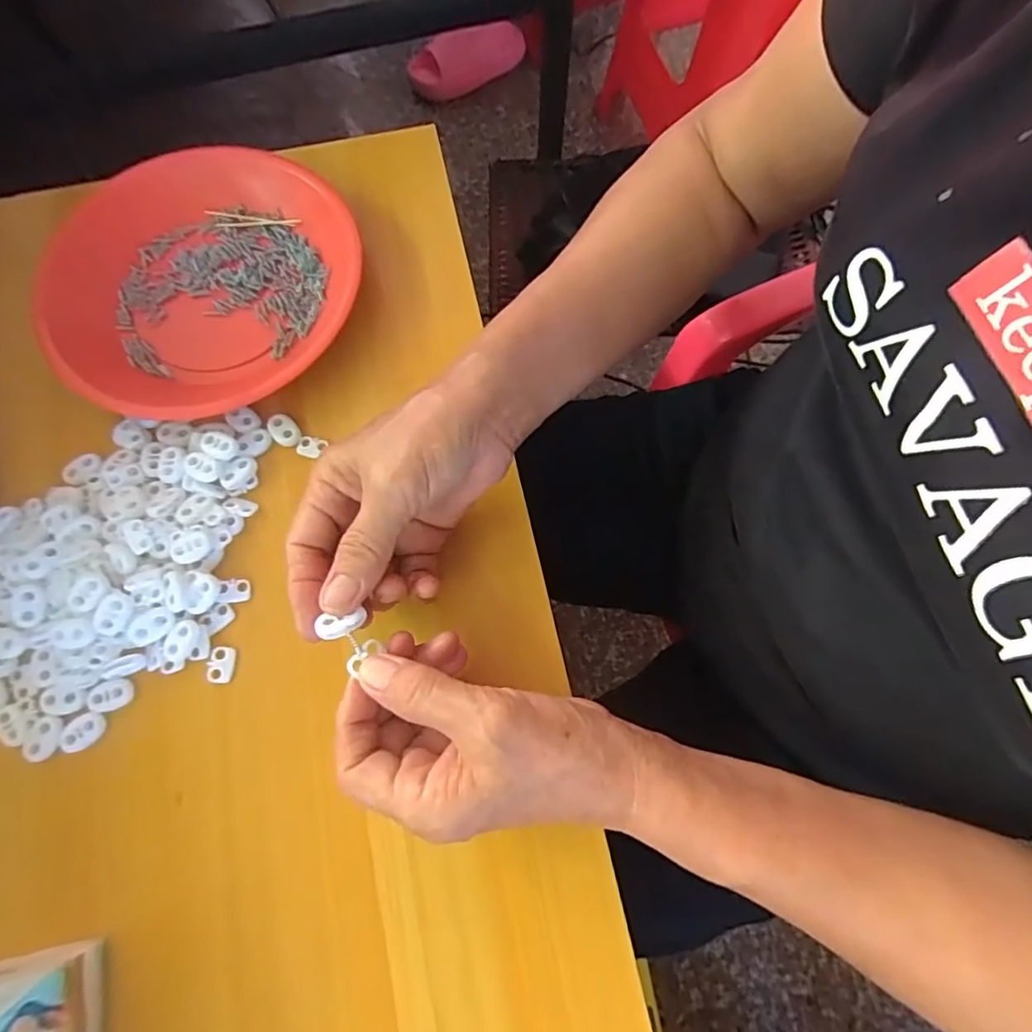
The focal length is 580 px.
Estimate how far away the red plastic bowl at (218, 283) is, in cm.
36.6
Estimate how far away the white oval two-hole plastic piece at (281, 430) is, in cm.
34.7
